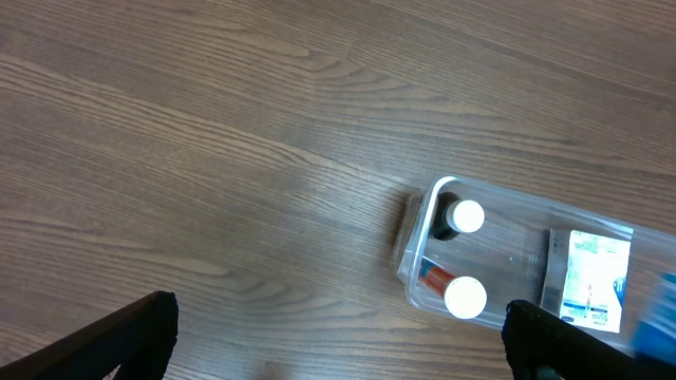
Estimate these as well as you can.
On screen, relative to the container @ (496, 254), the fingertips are lower.
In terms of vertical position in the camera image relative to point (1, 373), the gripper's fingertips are further up.
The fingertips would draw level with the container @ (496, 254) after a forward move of 28.1 cm.
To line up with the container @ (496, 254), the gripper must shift right.
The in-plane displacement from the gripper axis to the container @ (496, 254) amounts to 19.7 cm right and 19.0 cm down.
